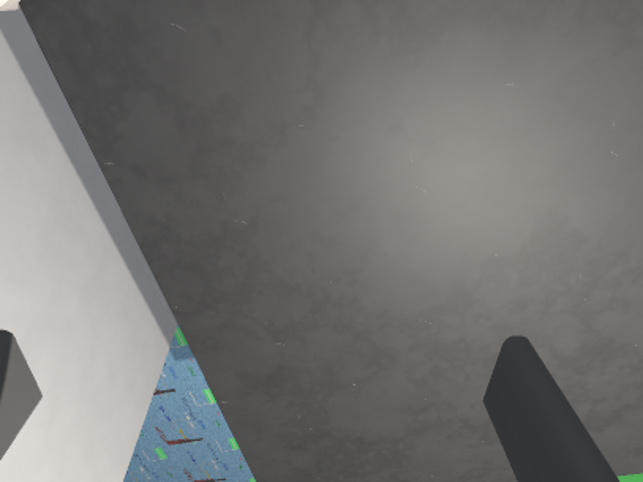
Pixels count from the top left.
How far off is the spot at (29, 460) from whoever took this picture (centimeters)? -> 66.2
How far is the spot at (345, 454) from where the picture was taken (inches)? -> 26.8
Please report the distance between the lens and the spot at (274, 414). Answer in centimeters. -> 61.2
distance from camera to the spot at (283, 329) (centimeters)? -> 51.3
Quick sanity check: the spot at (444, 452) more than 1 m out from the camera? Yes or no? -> No
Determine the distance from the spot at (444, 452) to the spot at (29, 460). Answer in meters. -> 0.695
